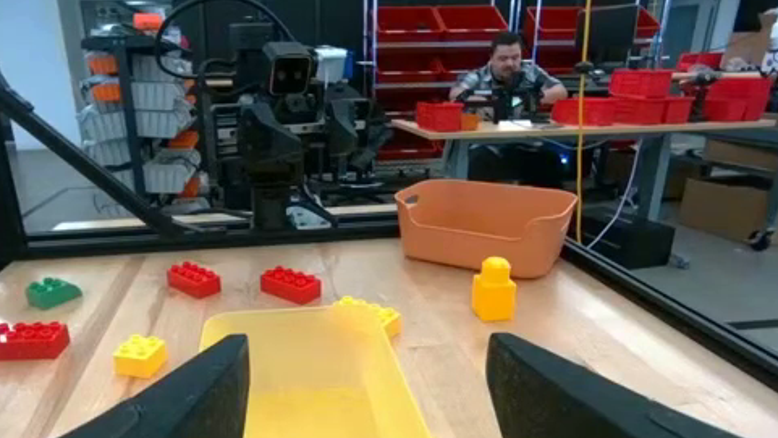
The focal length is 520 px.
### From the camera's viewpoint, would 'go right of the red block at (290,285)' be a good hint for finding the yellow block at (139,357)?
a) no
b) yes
a)

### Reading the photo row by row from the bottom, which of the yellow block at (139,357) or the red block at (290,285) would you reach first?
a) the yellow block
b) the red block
a)

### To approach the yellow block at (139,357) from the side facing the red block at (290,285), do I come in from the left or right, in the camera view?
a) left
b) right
b)

